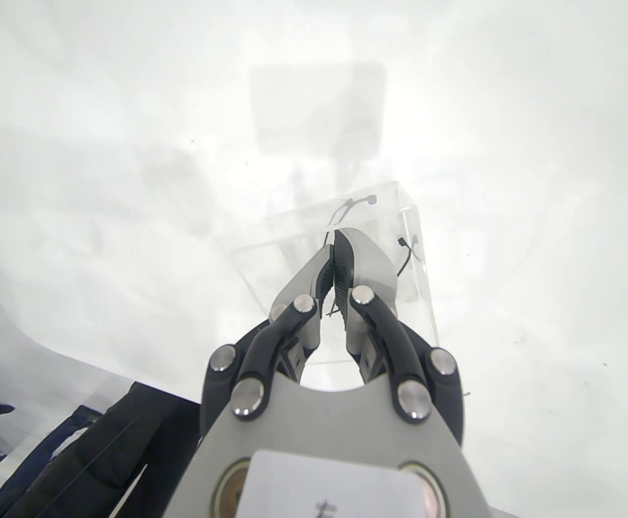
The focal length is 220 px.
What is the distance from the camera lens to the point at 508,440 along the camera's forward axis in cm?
22.8

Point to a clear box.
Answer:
(427, 304)

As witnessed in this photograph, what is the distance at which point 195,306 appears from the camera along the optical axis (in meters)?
0.192

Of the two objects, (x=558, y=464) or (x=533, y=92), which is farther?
(x=558, y=464)

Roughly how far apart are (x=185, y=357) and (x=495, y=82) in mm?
330

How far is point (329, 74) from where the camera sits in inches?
4.12

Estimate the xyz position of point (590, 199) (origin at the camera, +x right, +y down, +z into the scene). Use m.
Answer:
(0.136, -0.022, 0.115)

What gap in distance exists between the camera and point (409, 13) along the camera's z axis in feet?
0.302

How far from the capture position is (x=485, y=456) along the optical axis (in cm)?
24.8

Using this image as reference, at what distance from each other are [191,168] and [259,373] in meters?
0.128

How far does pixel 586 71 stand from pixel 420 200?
8.3 cm

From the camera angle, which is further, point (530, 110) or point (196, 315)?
point (196, 315)

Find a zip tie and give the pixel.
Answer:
(333, 306)

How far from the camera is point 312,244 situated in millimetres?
148

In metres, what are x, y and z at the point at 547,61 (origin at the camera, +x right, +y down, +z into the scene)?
(0.092, -0.077, 0.093)

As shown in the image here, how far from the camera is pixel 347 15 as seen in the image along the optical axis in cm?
9.5

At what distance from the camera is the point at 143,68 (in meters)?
0.113
